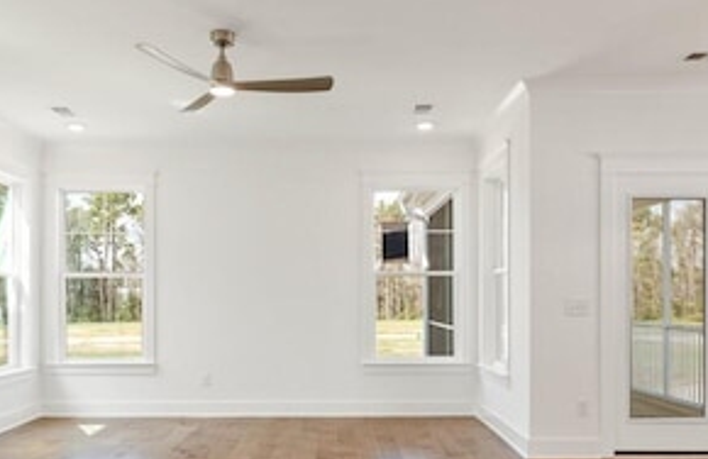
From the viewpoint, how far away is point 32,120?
21.5ft

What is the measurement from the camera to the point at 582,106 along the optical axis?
223 inches

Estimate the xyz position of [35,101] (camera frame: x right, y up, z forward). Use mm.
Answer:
(-2580, 1011, 5946)

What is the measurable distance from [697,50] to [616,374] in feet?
7.52

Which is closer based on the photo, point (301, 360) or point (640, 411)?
point (640, 411)

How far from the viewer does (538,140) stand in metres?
5.65

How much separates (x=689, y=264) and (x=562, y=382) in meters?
1.30

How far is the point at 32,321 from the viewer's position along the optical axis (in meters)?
7.04

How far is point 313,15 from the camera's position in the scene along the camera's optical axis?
14.1ft

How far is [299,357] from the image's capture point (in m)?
7.24

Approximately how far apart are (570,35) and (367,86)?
1.55 metres

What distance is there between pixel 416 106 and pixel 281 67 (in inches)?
59.6

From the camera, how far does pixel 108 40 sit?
15.1 feet

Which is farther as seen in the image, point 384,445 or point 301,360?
point 301,360

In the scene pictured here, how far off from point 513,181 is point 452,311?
6.25 ft

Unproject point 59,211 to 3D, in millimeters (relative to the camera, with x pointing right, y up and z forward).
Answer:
(-2982, 166, 7313)

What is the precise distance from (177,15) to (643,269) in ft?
12.3

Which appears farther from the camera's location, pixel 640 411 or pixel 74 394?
pixel 74 394

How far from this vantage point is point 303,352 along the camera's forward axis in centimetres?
724

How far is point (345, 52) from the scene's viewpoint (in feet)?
16.1

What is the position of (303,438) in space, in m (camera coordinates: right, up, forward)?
(-0.44, -1.81, 6.10)
